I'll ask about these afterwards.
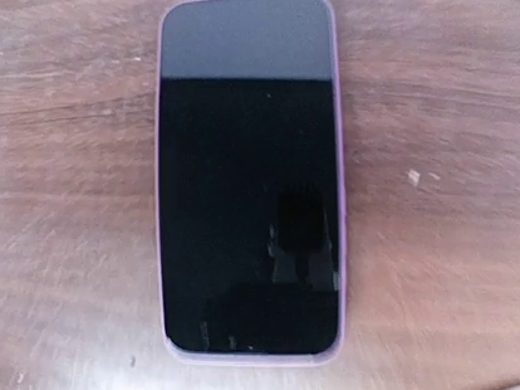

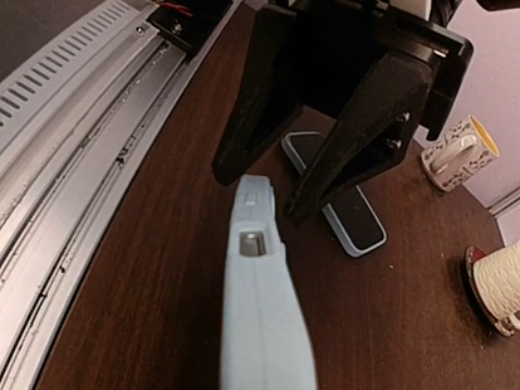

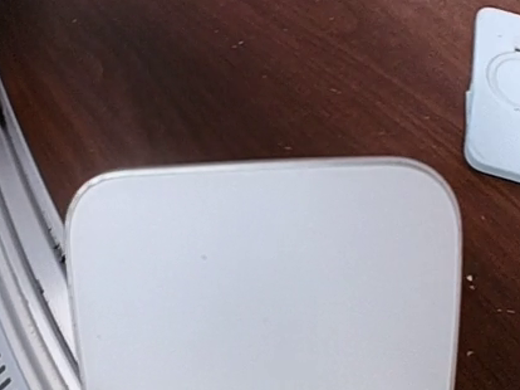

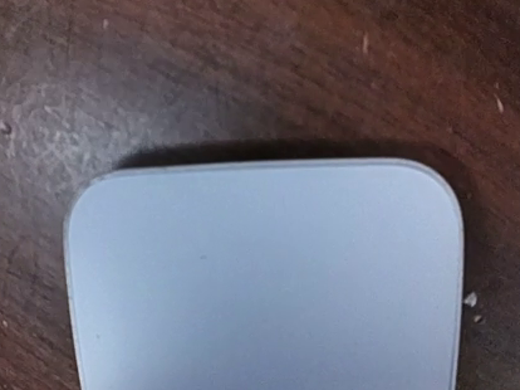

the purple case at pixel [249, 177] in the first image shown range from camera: 6.4 in
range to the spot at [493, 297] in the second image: 21.1 in
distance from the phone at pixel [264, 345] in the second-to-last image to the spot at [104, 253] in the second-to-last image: 1.2 in
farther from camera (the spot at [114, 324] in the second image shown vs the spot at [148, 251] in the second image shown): the spot at [148, 251] in the second image shown
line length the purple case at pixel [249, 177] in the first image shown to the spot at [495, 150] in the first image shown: 4.0 in
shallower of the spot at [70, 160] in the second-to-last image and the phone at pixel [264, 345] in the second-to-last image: the phone at pixel [264, 345] in the second-to-last image
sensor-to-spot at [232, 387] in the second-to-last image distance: 2.6 in
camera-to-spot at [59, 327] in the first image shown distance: 7.0 in
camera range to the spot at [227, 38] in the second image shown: 20.9 in
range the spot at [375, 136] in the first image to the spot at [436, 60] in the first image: 1.7 in
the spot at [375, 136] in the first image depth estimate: 6.5 in
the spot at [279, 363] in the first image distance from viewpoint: 6.6 in
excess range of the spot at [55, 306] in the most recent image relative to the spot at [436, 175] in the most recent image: 1.0 in
